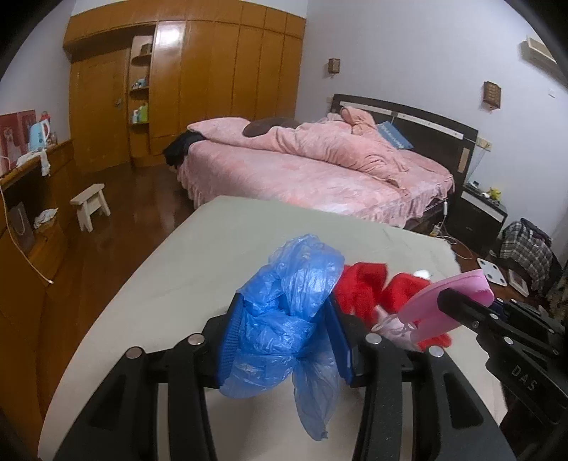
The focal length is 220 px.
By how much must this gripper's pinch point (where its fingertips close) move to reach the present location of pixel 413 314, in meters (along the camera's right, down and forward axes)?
(0.109, 0.026, 0.021)

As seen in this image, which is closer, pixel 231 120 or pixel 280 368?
pixel 280 368

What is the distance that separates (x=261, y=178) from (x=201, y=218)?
389mm

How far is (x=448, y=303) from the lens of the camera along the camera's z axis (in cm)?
11.7

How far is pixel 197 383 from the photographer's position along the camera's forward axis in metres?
0.055

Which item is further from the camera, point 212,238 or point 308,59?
point 308,59

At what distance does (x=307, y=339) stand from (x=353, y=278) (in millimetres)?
131

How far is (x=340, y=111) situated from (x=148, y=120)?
2.275m

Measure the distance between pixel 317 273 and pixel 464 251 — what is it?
1917 millimetres

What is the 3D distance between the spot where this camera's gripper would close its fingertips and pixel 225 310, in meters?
0.141

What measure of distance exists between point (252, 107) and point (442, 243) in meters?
3.175

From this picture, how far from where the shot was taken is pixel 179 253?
0.319m

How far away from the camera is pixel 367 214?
747 millimetres

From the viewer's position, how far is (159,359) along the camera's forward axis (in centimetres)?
6.4

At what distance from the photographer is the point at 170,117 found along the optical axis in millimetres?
2173

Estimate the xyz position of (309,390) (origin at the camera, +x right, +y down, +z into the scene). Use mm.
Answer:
(14, 80, 97)

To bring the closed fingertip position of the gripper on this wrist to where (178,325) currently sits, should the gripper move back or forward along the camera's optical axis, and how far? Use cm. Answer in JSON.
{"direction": "forward", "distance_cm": 8.5}

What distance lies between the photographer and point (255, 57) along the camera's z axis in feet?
7.426

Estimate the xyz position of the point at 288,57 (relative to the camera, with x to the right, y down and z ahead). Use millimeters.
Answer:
(63, -2878, 2491)

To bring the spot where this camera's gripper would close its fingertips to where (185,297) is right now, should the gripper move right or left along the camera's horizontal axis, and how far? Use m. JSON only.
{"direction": "left", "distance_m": 0.125}

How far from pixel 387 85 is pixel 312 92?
1.282 meters

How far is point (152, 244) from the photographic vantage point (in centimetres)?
113.5

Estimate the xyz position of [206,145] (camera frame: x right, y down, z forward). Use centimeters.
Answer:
(-49.4, -61.3, 122.1)

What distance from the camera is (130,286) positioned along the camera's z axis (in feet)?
0.814

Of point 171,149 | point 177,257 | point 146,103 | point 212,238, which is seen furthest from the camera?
point 146,103

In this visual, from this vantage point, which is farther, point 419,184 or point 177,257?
point 419,184

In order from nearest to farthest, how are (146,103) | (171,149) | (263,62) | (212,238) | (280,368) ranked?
(280,368) → (212,238) → (171,149) → (146,103) → (263,62)
